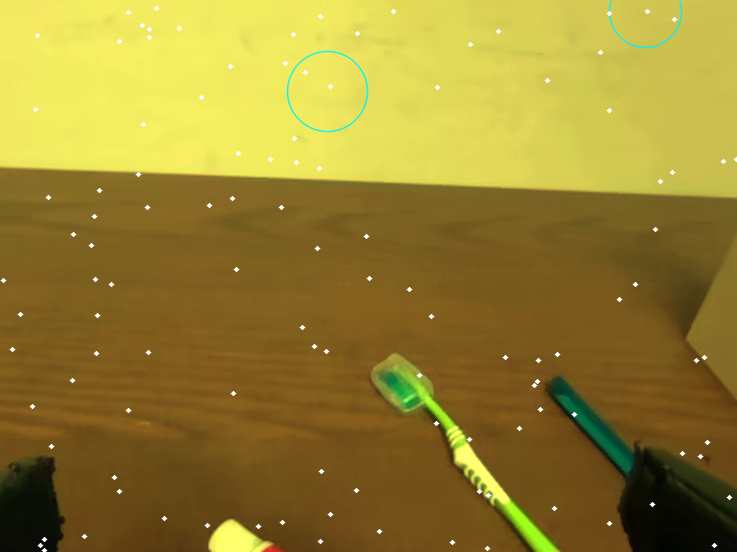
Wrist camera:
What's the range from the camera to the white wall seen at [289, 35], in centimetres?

52.9

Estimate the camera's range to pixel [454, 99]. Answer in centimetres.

57.9

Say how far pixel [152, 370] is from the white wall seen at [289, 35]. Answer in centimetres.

33.2

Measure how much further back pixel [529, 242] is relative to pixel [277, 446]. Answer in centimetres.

23.1

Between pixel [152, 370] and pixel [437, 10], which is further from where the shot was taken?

pixel [437, 10]

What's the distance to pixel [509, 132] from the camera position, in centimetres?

60.6

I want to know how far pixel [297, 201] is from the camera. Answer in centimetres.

56.3

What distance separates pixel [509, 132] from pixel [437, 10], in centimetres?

14.2

